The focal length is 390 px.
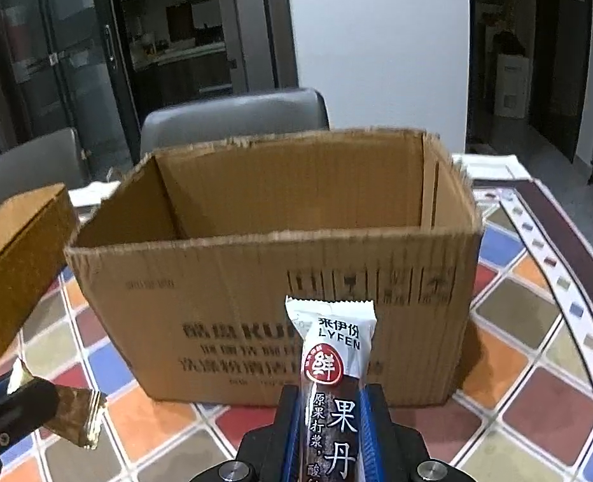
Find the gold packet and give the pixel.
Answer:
(77, 411)

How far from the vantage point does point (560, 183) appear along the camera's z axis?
78.42 inches

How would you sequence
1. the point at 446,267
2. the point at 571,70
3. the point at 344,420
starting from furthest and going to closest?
the point at 571,70 > the point at 446,267 > the point at 344,420

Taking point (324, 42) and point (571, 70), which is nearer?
point (324, 42)

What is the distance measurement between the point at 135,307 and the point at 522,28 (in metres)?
3.752

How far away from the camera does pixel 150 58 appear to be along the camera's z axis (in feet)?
10.388

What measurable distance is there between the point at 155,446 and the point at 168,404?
3.9cm

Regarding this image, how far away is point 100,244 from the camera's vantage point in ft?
0.791

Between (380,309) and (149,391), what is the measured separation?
198 millimetres

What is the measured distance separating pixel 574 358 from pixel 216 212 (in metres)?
0.336

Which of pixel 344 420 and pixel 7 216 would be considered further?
pixel 7 216

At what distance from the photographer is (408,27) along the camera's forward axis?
1.132 m

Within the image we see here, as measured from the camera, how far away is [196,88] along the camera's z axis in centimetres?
325.3

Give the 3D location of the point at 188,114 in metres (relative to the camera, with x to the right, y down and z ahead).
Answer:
(-0.207, -0.244, 0.706)

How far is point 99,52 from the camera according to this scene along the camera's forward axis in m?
1.409

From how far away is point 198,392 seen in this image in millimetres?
266

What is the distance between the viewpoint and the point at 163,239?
1.085ft

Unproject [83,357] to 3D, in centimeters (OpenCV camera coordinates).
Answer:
(-21.6, 10.8, 33.9)
